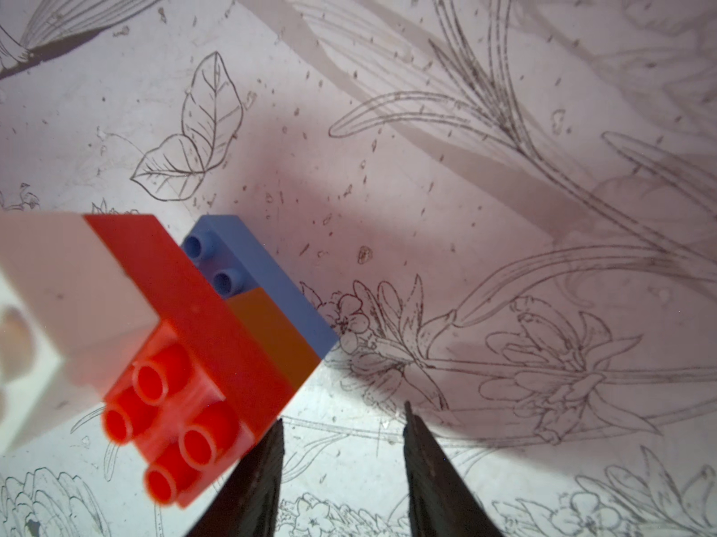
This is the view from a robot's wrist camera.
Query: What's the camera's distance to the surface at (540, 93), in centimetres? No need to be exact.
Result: 9 cm from the camera.
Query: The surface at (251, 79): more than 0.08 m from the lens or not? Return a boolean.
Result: True
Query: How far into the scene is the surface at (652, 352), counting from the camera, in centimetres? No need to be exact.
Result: Estimated at 9 cm.
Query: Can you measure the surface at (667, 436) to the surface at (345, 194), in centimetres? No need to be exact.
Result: approx 12 cm
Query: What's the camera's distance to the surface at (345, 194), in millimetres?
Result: Maybe 109 mm.
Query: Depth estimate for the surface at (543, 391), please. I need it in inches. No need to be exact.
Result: Maybe 4 in.
